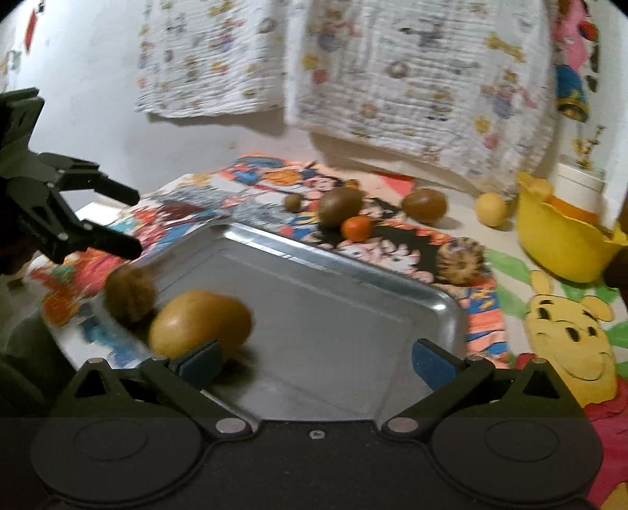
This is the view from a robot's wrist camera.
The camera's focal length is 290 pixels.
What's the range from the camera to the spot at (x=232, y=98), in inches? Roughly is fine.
21 inches
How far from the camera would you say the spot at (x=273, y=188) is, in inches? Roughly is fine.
19 inches
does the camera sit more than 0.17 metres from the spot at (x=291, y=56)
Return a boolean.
true
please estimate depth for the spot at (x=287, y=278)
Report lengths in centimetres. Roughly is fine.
29 centimetres
